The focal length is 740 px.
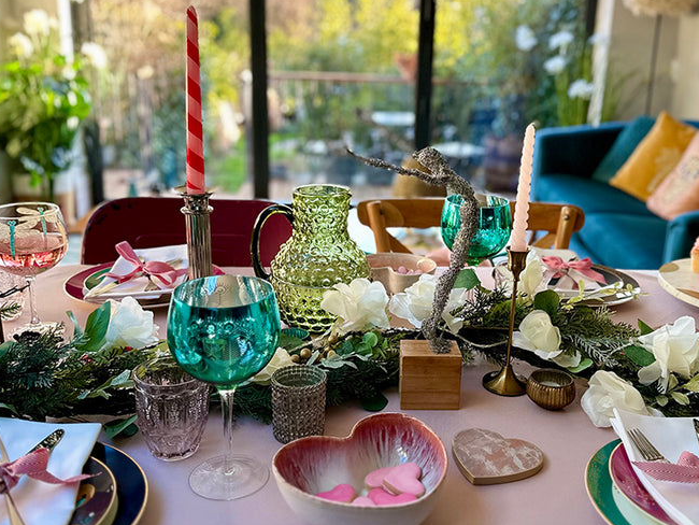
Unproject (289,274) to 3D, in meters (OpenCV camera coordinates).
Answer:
(-0.09, 0.02, 1.08)

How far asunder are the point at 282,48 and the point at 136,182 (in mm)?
1308

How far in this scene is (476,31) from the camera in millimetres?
4648

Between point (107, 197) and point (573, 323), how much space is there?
14.4ft

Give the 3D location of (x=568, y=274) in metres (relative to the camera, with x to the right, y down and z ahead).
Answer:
(0.40, 0.02, 1.35)

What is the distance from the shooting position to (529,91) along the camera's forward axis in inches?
190

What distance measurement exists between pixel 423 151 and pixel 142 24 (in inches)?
160

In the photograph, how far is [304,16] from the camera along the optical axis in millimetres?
4598

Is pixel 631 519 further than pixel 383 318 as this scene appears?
No

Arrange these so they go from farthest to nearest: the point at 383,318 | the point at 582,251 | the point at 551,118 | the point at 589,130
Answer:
the point at 551,118 > the point at 589,130 > the point at 582,251 > the point at 383,318

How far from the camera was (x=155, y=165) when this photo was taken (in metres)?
4.93

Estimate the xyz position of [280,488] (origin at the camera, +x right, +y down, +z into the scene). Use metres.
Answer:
(-0.06, 0.21, 0.71)

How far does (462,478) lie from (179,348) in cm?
33

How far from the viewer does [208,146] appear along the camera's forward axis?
4.90 m

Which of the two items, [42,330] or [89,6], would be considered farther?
[89,6]

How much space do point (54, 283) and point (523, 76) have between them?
401cm

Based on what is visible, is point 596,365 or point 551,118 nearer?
point 596,365

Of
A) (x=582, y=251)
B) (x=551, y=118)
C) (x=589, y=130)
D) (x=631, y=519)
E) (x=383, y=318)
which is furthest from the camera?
(x=551, y=118)

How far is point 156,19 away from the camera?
15.0ft

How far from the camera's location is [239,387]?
0.93 meters

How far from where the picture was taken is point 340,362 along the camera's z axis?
0.93 meters

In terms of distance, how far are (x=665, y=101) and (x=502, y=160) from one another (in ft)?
3.56

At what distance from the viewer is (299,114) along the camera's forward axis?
4.83m
